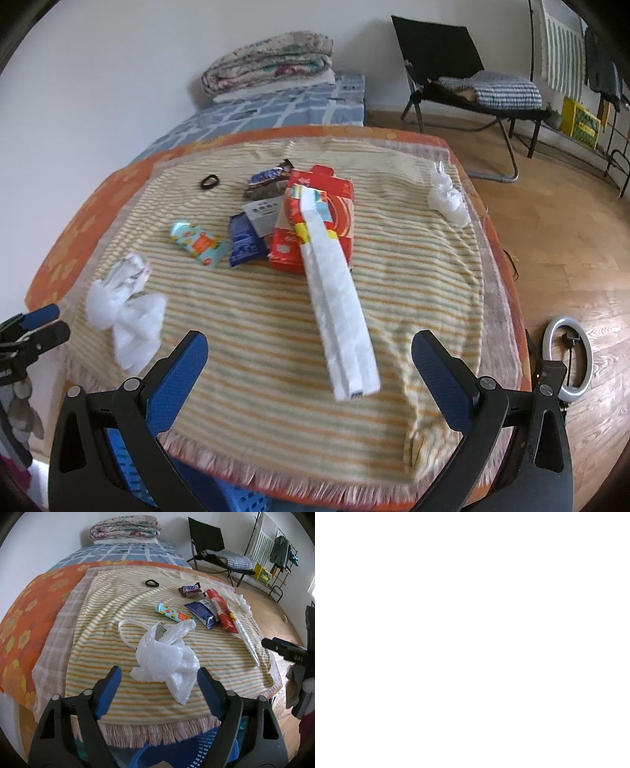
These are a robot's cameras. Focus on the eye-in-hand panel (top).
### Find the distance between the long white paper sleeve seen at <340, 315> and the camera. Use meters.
0.180 meters

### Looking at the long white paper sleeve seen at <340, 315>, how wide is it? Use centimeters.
3.7 centimeters

